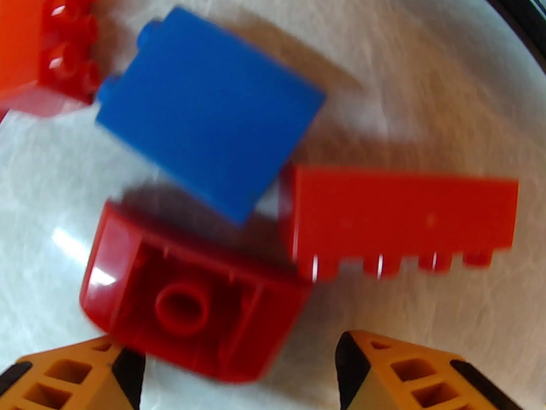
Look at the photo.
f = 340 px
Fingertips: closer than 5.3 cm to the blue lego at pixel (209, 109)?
no
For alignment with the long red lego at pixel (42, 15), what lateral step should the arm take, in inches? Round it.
left: 2 in
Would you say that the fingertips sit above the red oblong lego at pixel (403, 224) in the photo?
no
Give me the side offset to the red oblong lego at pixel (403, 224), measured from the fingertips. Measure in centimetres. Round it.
right: 3 cm
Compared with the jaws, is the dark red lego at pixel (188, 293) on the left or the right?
left
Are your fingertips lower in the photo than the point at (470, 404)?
no
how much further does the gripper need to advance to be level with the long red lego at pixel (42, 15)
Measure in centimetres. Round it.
2 cm
